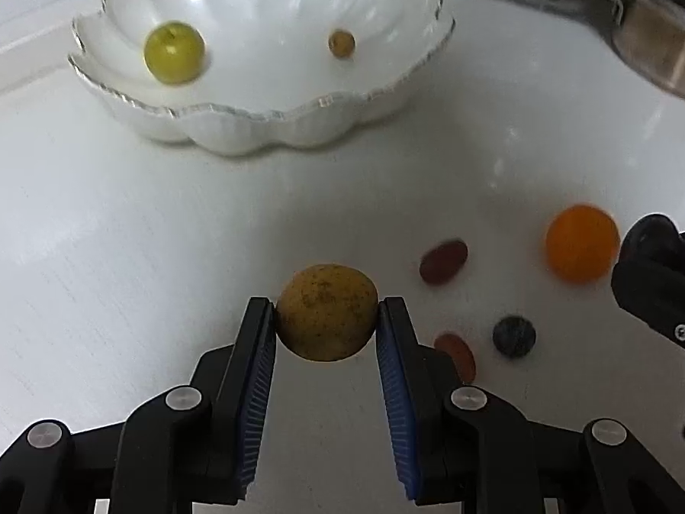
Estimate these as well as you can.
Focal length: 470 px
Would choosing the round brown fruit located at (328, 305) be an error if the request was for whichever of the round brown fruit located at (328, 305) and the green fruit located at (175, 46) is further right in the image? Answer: No.
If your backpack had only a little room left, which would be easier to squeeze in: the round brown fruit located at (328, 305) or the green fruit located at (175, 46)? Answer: The round brown fruit.
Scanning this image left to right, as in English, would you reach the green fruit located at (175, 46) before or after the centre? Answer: Before.
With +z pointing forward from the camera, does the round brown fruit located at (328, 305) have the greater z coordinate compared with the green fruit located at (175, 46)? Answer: No.
